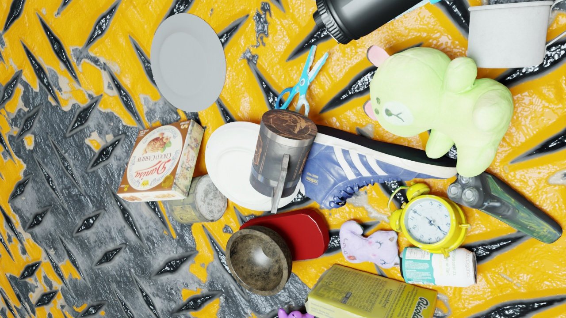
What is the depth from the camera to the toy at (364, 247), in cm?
65.4
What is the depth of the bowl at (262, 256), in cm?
69.4
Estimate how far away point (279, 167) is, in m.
0.539
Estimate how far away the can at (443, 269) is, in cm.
59.9
